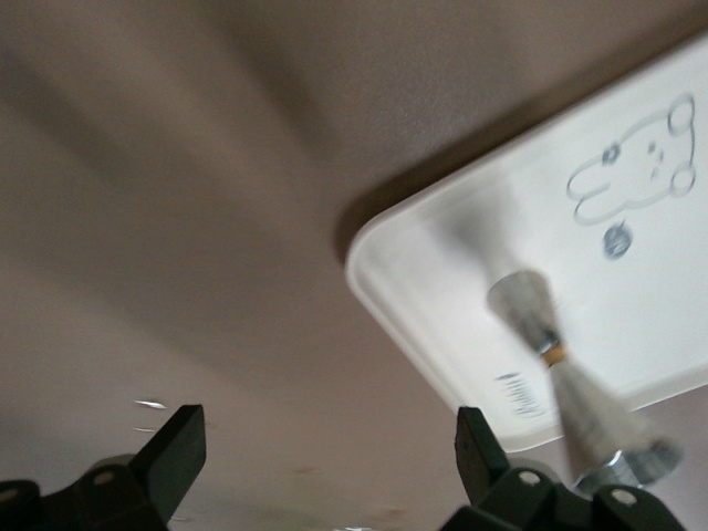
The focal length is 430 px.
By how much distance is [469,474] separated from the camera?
13.3 centimetres

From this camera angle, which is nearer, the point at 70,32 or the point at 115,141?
the point at 70,32

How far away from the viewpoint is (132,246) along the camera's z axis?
8.32 inches

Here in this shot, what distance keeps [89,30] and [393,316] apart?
202 mm

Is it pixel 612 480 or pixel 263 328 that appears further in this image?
pixel 263 328

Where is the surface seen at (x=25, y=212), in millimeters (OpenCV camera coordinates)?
(-150, -26, 192)

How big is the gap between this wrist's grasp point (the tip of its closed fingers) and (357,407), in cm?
17.9

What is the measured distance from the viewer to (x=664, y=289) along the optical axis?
0.287 meters

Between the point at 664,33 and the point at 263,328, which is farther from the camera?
the point at 263,328

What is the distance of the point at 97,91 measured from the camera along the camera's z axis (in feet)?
0.532

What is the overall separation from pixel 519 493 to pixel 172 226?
182 mm

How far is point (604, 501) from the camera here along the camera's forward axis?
95 millimetres

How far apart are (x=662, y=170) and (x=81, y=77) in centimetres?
27.1

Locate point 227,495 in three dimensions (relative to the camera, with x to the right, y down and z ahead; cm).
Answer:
(-12.6, 21.8, 41.3)

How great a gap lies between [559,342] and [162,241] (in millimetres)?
222

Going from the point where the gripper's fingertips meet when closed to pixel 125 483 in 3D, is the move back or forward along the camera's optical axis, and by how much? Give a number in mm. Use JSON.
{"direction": "back", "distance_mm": 62}

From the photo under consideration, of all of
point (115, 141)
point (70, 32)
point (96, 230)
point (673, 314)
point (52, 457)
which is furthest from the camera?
point (52, 457)

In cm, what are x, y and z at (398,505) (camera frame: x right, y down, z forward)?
(4.7, 26.7, 48.5)

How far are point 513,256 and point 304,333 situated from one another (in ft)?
0.443

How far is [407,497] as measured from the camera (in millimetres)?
473

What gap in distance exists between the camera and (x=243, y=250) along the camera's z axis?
0.727 ft

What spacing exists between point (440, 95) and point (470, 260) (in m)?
0.099

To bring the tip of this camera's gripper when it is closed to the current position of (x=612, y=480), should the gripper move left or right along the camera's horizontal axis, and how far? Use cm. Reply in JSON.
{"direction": "right", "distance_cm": 12.0}

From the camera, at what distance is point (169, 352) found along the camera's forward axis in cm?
26.7

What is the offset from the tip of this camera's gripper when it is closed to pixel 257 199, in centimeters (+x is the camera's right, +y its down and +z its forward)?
(-3.7, -9.6, 3.9)

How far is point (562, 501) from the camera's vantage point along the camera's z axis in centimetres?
10.1

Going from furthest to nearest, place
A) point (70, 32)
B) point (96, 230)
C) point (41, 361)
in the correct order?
1. point (41, 361)
2. point (96, 230)
3. point (70, 32)
